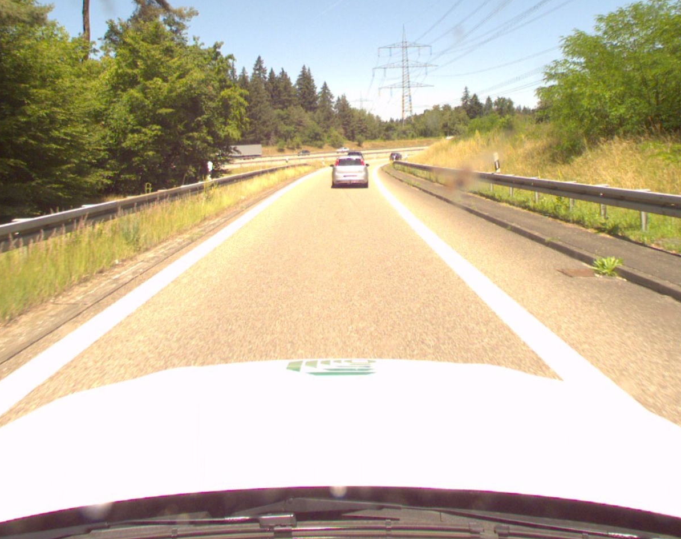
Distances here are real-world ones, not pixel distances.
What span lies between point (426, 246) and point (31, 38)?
12069mm

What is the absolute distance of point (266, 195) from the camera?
20.7 metres

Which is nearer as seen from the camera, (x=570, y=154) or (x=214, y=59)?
(x=570, y=154)

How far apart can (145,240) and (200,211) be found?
148 inches

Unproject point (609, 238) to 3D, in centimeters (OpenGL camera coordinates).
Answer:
(419, 51, -883)

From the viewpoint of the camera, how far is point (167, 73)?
2002 centimetres

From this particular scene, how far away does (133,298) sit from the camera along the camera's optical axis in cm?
608

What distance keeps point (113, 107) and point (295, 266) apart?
14.8 metres

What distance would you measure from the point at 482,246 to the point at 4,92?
11.1 metres

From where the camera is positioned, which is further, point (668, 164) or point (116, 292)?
point (668, 164)

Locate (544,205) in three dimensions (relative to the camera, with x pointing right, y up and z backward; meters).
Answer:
(4.45, 1.40, -12.15)

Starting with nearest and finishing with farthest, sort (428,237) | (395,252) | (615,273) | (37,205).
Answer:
(615,273) → (395,252) → (428,237) → (37,205)

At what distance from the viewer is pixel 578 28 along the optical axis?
2132cm

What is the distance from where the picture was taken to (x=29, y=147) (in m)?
12.5

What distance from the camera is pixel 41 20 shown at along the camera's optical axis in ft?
33.2

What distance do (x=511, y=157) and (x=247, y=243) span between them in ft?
65.1

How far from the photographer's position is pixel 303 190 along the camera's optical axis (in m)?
23.2

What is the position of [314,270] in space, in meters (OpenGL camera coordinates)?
(-0.34, 0.01, -7.54)

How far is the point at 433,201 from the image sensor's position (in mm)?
17573

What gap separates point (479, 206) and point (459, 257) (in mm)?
6189

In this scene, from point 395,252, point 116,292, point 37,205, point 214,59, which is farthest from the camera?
point 214,59

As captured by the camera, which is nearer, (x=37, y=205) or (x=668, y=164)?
(x=668, y=164)

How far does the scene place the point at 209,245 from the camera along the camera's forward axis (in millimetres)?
9469
